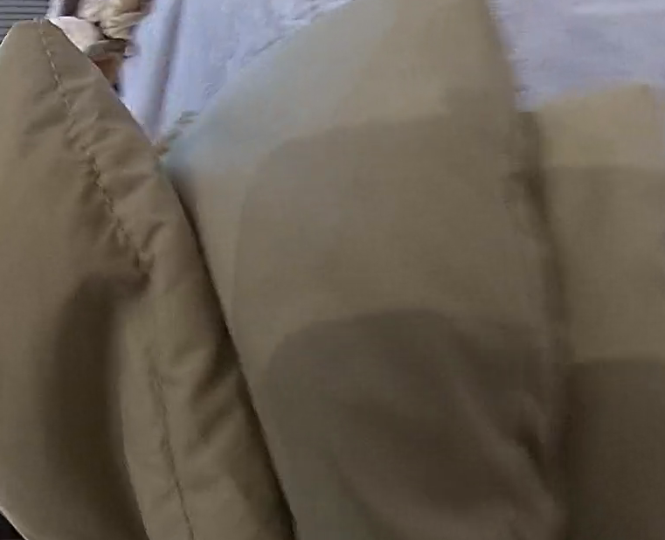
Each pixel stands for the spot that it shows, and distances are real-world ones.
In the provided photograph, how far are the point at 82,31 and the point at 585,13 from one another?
1039 millimetres

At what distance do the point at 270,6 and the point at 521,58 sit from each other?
0.198 m

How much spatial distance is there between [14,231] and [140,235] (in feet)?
0.092

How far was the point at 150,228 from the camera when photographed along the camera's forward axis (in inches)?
3.91

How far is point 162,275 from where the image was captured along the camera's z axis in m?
0.096

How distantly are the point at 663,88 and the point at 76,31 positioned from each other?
3.551 ft

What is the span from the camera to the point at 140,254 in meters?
0.098

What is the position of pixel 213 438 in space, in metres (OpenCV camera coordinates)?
(-0.021, 0.028, 0.087)

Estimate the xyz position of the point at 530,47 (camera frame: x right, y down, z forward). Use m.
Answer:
(0.047, -0.059, 0.122)

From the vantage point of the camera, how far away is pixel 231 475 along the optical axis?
0.084 meters

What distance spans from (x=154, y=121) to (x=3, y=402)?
51.0cm

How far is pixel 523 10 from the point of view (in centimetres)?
12.5

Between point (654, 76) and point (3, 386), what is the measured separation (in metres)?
0.145

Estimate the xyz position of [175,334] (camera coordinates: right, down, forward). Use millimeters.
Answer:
(-28, 10, 92)

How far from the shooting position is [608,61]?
3.98 inches

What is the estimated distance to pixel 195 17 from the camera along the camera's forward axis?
439mm

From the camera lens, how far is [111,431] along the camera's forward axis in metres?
0.102

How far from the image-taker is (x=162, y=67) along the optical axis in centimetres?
53.9
